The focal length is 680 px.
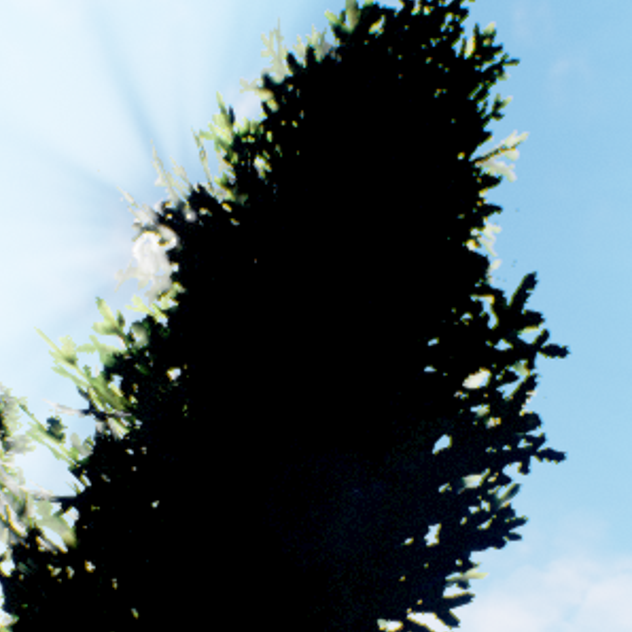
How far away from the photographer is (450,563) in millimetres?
6625

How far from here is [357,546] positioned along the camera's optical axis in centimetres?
547

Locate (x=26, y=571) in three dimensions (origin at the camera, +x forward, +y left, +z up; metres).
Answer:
(4.63, 2.18, -1.93)

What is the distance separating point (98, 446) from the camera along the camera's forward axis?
5.52 m

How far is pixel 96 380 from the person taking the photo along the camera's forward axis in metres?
6.32

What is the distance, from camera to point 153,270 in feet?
30.1

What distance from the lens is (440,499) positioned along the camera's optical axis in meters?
6.46

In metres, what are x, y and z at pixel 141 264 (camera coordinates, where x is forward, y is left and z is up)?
(9.39, 2.42, 0.62)

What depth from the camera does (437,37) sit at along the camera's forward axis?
1021 centimetres

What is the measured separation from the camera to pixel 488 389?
7.10 meters

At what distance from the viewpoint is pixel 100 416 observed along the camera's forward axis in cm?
636

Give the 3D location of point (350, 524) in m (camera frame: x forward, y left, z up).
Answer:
(5.90, -0.31, -1.90)
